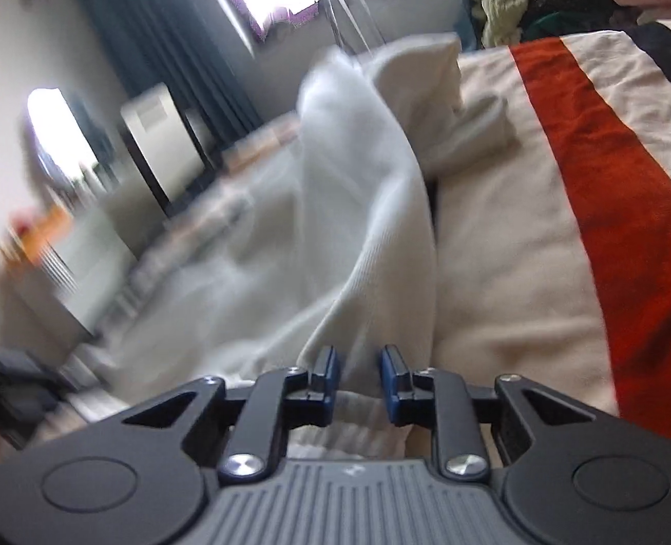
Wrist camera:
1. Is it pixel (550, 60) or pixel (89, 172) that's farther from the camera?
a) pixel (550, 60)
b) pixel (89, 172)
b
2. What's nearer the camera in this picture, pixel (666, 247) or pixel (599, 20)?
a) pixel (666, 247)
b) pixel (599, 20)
a
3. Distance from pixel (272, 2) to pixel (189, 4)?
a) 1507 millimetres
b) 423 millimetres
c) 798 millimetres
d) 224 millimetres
b
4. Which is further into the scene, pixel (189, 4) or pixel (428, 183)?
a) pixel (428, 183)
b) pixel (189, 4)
b
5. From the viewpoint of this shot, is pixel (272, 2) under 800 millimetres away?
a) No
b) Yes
a
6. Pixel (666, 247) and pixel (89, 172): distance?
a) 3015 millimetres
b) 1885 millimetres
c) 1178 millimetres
b
